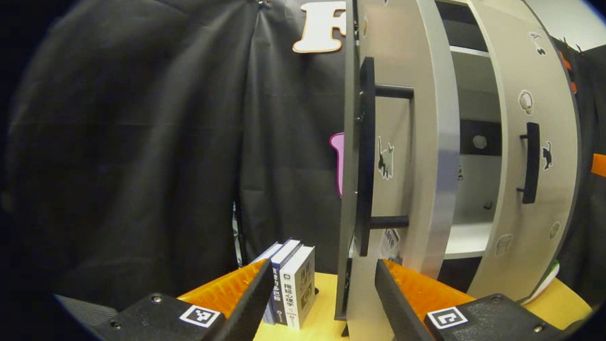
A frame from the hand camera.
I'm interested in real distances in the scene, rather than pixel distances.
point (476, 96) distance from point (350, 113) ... 49 cm
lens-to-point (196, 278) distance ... 51 cm
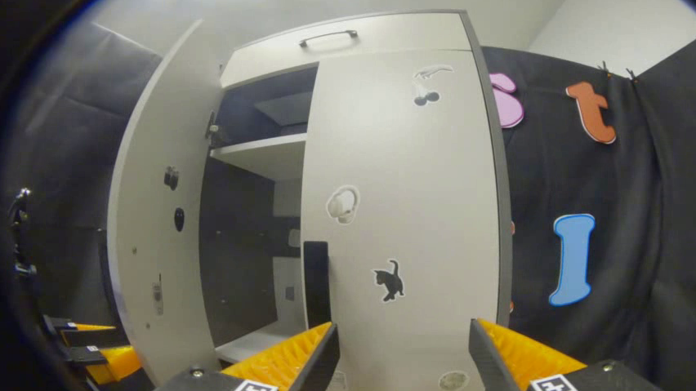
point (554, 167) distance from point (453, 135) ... 50 cm
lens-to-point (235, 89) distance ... 49 cm
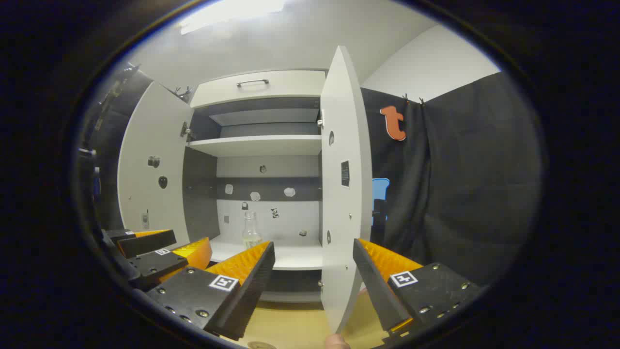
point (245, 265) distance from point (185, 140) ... 52 cm
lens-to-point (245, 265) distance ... 9 cm
